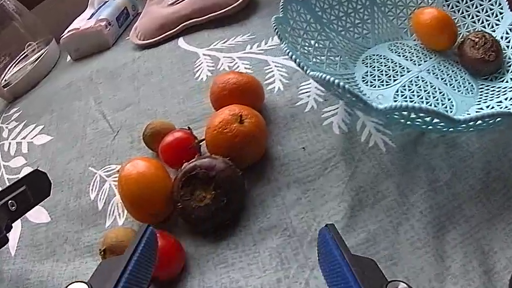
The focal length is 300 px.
<question>Given the blue lattice basket and the small orange fruit @ (237, 133), return the one closer to the camera.</question>
<answer>The small orange fruit is nearer.</answer>
<question>Does the dark purple fruit @ (209, 189) measure less than 0.07 metres from side to side?</question>
<answer>yes</answer>
<question>How far from the small brown fruit @ (116, 240) is the dark purple fruit @ (209, 189) (metres)?</question>
<answer>0.062 metres</answer>
